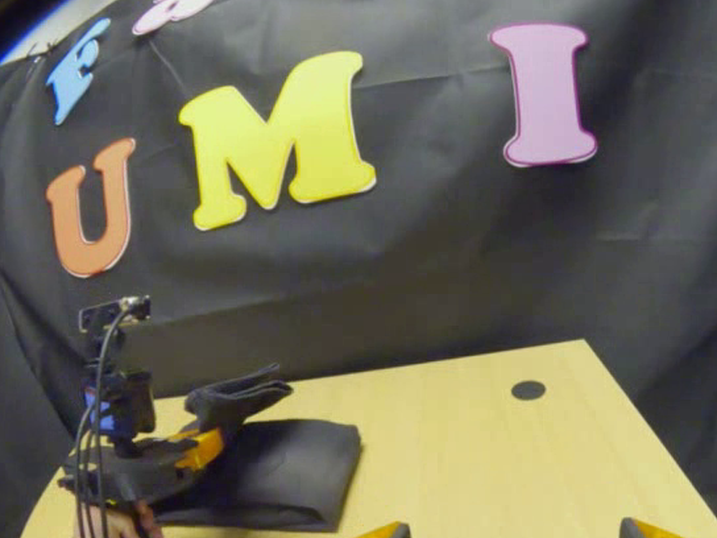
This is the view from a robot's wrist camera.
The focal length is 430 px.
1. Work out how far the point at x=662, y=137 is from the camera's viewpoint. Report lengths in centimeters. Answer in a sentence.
From the viewpoint of this photo, the point at x=662, y=137 is 60 centimeters away.
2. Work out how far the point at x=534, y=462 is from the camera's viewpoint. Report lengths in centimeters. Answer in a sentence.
From the viewpoint of this photo, the point at x=534, y=462 is 43 centimeters away.
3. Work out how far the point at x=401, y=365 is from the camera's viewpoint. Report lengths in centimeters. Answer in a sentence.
From the viewpoint of this photo, the point at x=401, y=365 is 81 centimeters away.
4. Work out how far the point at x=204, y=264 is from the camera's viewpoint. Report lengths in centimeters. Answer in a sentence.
From the viewpoint of this photo, the point at x=204, y=264 is 81 centimeters away.
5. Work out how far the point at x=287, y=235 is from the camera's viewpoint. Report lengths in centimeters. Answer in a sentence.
From the viewpoint of this photo, the point at x=287, y=235 is 76 centimeters away.
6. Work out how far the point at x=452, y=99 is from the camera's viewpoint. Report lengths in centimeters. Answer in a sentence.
From the viewpoint of this photo, the point at x=452, y=99 is 66 centimeters away.
